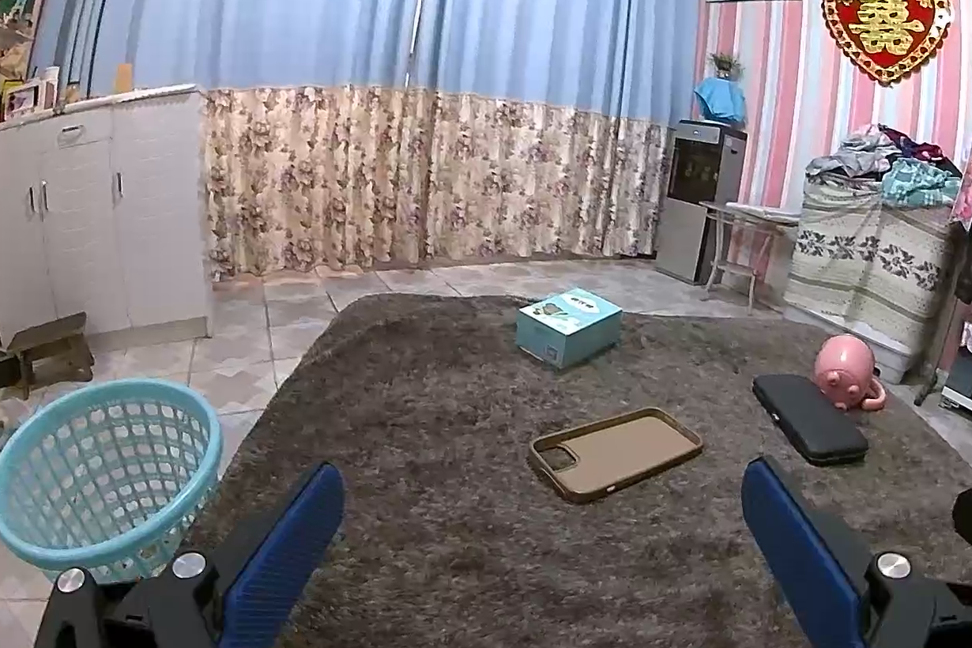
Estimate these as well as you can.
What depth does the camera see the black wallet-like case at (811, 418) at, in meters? 0.448
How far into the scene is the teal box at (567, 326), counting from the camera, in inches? 20.8
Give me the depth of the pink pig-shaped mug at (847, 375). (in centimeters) 48.2
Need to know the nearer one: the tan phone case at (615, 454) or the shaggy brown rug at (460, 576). shaggy brown rug
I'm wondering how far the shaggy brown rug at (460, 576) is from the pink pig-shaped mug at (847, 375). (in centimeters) 46.7
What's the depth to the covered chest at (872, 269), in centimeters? 184.5
